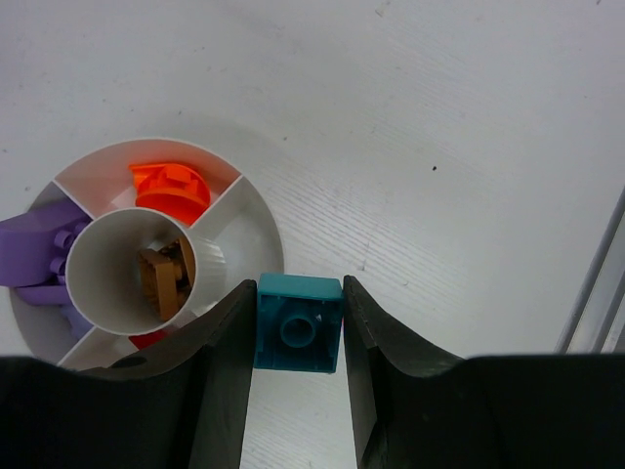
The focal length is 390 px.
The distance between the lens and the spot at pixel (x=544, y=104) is 0.342 m.
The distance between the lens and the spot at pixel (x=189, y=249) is 0.215 m.
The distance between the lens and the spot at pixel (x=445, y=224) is 0.324 m.
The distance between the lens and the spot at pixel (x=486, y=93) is 0.338 m.
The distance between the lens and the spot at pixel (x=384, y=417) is 0.060 m.
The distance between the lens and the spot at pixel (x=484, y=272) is 0.323 m.
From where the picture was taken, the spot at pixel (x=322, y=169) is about 0.318 m away.
